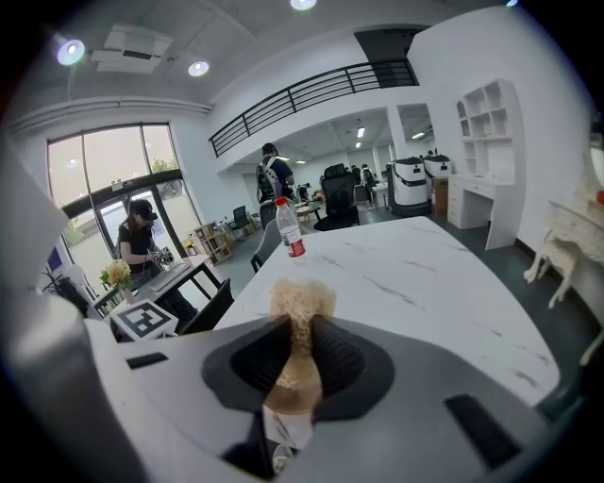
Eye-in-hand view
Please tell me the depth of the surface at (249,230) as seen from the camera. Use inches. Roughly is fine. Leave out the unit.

177

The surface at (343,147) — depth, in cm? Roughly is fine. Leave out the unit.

485

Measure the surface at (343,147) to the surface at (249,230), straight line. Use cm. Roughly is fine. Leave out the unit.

473

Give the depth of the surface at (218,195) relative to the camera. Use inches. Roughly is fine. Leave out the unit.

157

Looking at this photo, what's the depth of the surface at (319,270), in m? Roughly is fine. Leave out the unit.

0.42

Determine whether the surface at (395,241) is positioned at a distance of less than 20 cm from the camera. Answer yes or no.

no

